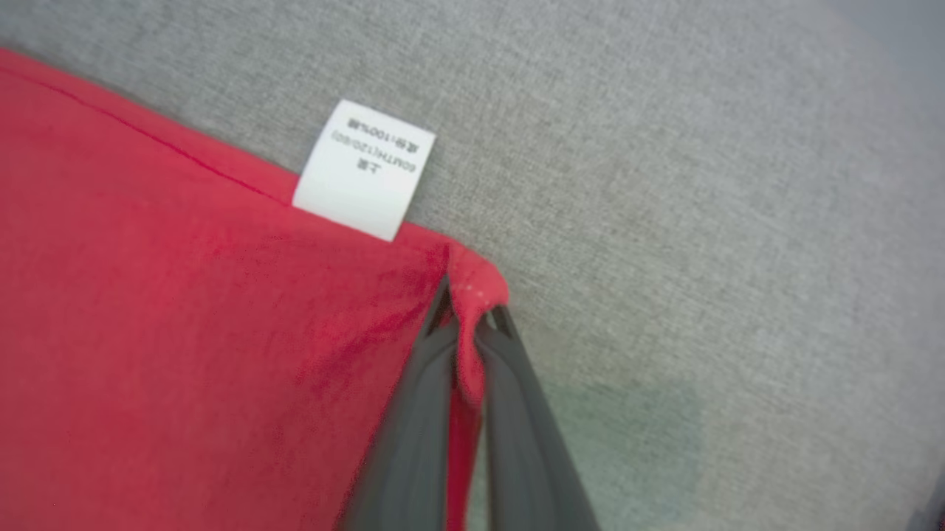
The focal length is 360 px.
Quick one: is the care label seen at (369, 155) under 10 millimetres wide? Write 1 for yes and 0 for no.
0
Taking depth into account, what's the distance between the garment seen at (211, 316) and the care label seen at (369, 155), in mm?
54 millimetres
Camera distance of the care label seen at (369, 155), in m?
0.090 metres
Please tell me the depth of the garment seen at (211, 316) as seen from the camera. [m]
0.085 metres
